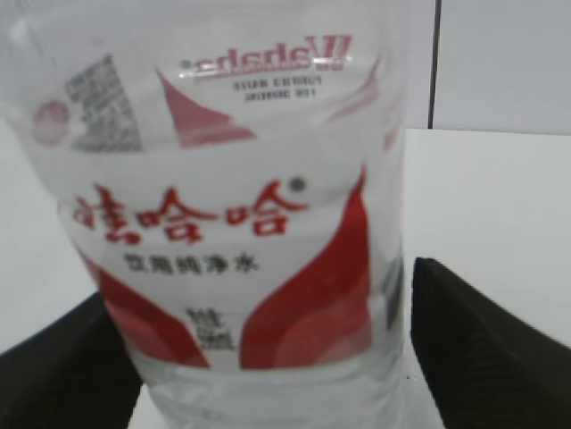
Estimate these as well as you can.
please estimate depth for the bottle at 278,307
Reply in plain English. About 6.8 cm from the camera.
